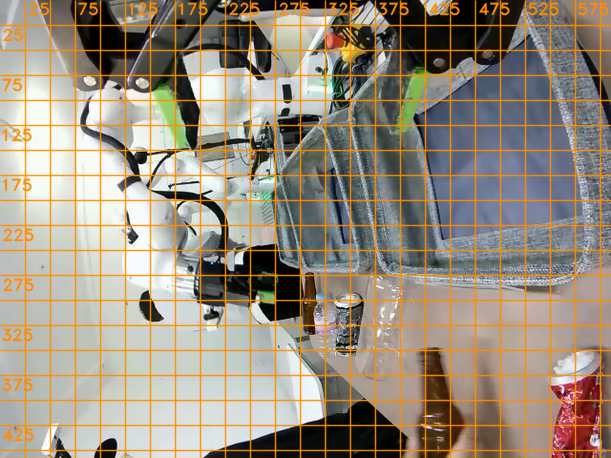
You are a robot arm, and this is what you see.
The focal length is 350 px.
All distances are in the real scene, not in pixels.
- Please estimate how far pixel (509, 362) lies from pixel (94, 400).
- 3156 millimeters
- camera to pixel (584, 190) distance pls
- 147 millimeters
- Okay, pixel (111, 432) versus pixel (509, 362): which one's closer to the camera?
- Pixel (509, 362)
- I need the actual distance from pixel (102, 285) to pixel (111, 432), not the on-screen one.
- 1458 millimeters
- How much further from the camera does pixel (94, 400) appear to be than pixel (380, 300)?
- 1705 millimeters
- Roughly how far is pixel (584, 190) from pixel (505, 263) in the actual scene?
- 162 millimeters
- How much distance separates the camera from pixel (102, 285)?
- 2890 millimeters
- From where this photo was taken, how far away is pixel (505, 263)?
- 294 millimeters
